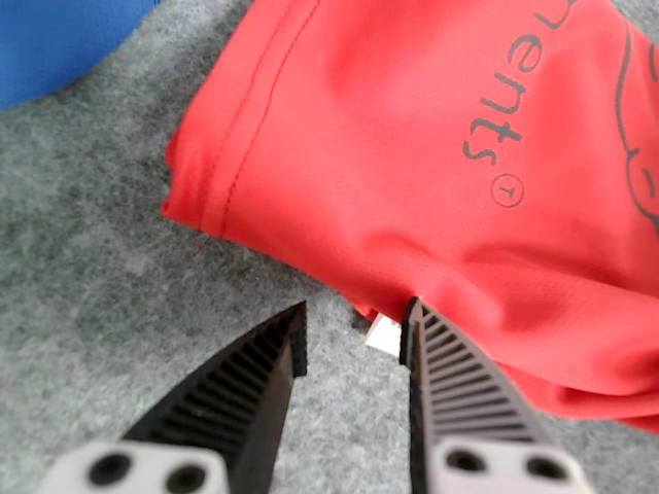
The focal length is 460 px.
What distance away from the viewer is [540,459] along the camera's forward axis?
0.072 meters

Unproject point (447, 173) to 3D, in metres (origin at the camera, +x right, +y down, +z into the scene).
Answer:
(0.037, -0.024, 0.148)

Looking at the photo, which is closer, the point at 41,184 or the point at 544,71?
the point at 41,184

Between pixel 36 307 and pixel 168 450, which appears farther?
pixel 36 307

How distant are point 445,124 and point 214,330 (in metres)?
0.096

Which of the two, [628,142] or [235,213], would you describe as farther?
[628,142]

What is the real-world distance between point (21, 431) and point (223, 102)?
104mm

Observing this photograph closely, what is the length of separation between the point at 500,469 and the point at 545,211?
10.3 cm

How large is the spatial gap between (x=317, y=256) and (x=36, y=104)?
3.72 inches

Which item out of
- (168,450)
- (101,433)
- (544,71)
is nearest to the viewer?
(168,450)

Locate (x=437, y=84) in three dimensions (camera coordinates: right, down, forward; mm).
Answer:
(34, -51, 146)

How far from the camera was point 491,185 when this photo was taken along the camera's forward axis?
149 mm

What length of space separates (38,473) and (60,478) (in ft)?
0.231

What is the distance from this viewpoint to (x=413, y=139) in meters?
0.146

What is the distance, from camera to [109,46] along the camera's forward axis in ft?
0.454

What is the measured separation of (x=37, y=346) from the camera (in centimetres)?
12.7

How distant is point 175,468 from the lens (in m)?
0.071

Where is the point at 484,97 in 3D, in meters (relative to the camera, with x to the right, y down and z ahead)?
(0.050, -0.049, 0.150)

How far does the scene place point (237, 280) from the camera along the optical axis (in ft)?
0.457

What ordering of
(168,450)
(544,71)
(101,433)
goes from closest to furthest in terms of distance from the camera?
(168,450) → (101,433) → (544,71)

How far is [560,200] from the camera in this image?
5.99 inches

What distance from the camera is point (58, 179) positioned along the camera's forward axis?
0.442 feet

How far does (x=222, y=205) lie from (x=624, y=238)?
12.8 centimetres
